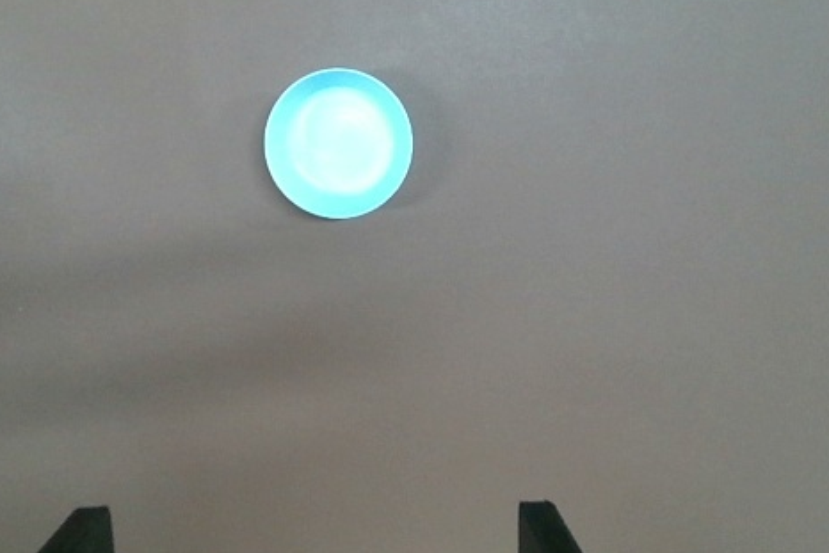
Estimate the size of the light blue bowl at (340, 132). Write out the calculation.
Physical size ≈ 12.2 cm
Edge pixels: (338, 68), (338, 217)
Size in pixels = 217 - 68 = 149 px
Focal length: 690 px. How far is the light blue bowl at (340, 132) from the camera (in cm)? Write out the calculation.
Depth = focal length * physical size / size in pixels = 690 * 12.2 / 149 = 56.5 cm
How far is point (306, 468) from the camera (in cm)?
66.2
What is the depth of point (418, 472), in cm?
66.0
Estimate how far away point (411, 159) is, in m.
0.598
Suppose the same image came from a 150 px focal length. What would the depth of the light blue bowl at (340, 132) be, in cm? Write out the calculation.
Depth = focal length * physical size / size in pixels = 150 * 12.2 / 149 = 12.3 cm
